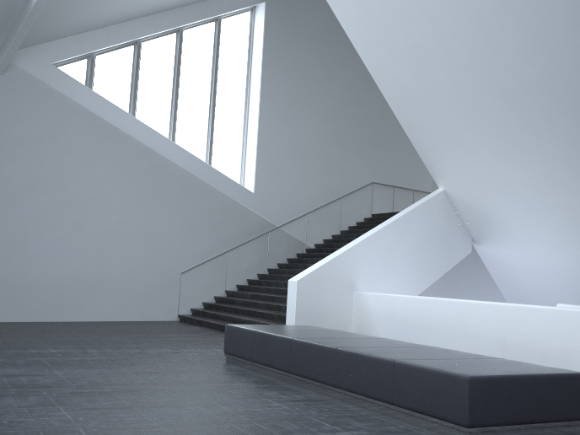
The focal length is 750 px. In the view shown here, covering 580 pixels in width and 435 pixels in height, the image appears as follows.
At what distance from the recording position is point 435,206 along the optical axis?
60.4ft

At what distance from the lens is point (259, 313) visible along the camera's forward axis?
682 inches

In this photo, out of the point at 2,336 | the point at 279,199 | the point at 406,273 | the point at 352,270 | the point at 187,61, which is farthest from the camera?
the point at 279,199

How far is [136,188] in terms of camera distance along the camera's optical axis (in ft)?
64.2

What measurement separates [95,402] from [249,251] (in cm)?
1435

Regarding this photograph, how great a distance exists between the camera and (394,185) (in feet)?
86.6

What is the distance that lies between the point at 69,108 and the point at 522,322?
12.2 m

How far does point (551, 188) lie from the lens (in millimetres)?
14289

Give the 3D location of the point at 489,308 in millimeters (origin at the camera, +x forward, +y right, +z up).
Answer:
(11793, 3167, -1453)

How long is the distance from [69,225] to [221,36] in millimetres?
7515

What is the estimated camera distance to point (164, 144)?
2015 centimetres

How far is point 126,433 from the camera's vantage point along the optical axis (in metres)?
6.33

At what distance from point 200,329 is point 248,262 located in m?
4.48

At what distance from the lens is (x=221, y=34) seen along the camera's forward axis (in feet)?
72.9

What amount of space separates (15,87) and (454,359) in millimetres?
13387

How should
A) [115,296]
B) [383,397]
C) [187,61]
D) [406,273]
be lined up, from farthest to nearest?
1. [187,61]
2. [115,296]
3. [406,273]
4. [383,397]

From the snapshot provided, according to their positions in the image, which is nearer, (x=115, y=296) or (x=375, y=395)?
(x=375, y=395)

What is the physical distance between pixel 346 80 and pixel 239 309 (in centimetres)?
991

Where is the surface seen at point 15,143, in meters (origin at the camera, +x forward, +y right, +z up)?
(17.50, -6.29, 1.70)

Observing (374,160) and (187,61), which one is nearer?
(187,61)

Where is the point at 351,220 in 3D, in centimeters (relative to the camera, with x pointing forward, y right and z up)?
(2491, 207, -10)

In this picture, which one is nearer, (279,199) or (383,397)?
(383,397)

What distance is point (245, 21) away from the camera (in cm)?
2284
